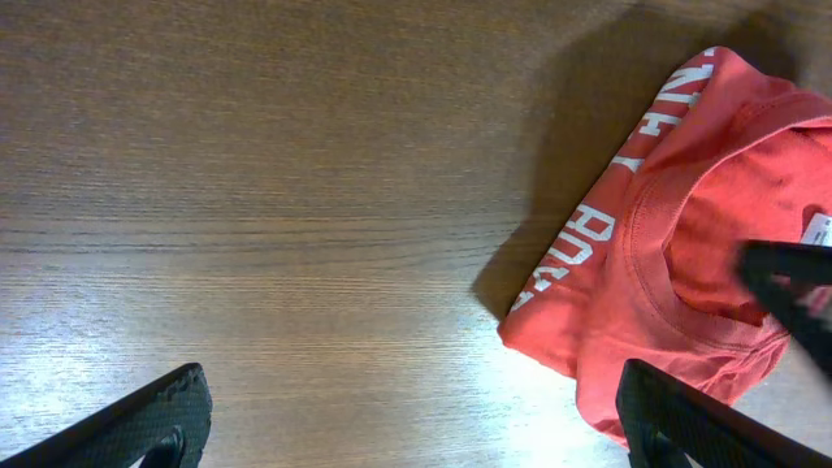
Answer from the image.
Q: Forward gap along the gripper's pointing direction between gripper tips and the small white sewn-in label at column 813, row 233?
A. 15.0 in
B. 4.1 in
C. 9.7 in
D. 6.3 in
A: D
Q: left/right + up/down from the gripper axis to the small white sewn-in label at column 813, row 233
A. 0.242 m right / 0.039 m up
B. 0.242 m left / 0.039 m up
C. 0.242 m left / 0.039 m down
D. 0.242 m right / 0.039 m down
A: D
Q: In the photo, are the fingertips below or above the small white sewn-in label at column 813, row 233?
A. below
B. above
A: A
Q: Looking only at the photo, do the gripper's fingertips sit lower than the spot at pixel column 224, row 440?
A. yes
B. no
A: B
